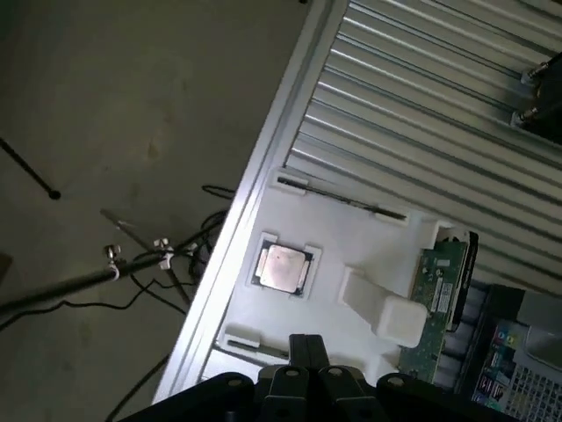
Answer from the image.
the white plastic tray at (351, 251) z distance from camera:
36.0 centimetres
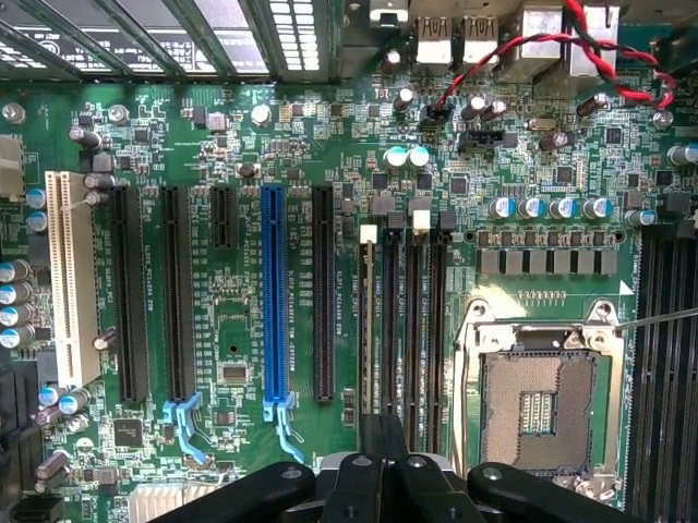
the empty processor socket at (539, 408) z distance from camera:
19.5 centimetres
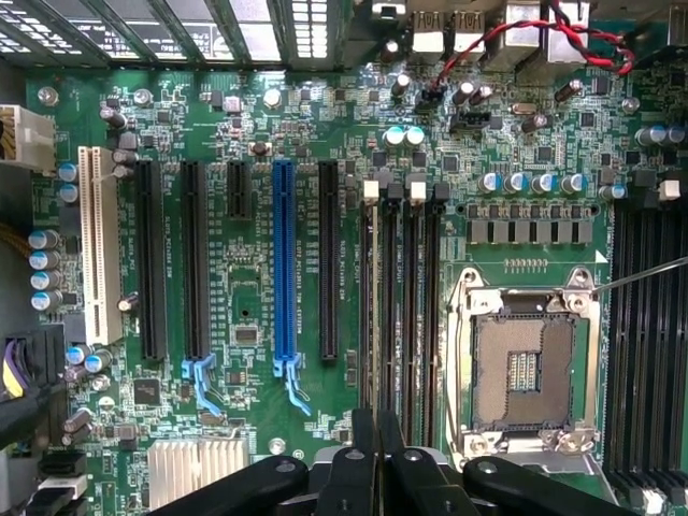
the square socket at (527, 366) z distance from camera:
21.0 centimetres
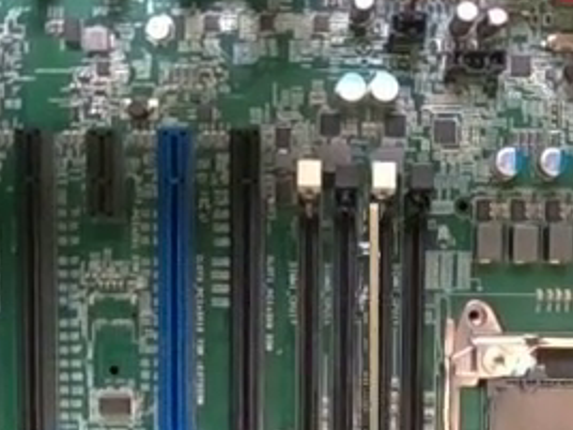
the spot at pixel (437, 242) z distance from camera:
25.1 centimetres
